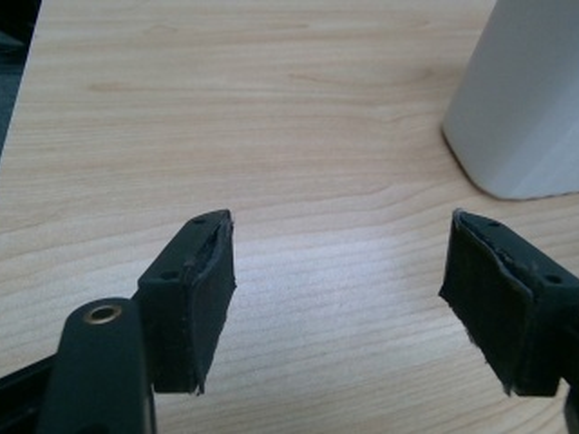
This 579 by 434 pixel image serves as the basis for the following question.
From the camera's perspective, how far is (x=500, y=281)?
0.249ft

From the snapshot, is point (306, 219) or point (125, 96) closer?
point (306, 219)

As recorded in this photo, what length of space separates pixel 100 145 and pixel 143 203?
0.045 meters

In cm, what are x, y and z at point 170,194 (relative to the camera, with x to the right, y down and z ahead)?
(-5.7, -1.1, 19.0)

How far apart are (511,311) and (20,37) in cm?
140.0

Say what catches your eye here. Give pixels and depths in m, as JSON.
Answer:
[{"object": "grey container", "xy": [572, 100], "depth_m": 0.149}]

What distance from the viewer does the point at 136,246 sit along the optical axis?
0.173 meters

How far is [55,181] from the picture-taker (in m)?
0.189

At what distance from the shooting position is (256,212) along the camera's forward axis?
0.188 meters

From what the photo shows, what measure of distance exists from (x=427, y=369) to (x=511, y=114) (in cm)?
11.7

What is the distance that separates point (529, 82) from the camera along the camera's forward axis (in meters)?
0.159

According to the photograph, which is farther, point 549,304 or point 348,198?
point 348,198

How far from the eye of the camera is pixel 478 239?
0.275ft

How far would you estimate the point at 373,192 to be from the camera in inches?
7.91

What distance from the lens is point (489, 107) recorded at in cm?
18.4

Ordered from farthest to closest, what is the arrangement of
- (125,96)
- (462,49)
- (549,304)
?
(462,49), (125,96), (549,304)

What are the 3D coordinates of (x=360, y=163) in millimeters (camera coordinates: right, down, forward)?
(39, -29, 212)
